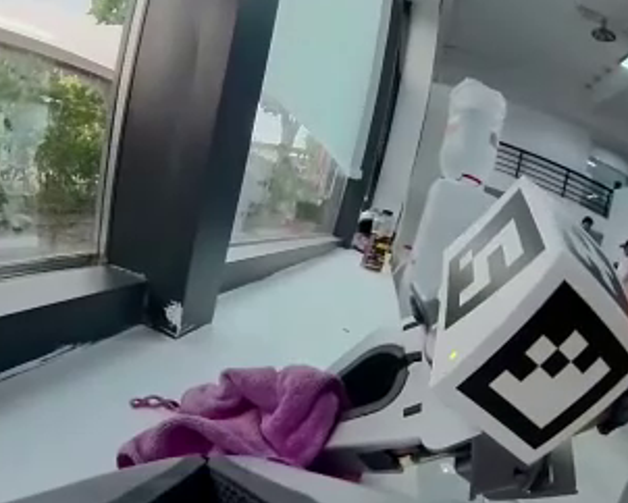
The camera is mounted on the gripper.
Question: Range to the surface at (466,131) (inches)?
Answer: 57.7 in

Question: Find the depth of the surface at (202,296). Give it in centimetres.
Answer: 31.0 cm

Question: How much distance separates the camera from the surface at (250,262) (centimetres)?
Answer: 55.8 cm

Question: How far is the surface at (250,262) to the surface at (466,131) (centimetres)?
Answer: 134.6 cm

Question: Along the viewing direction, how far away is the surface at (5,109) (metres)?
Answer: 0.172 m

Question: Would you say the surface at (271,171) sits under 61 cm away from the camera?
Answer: no

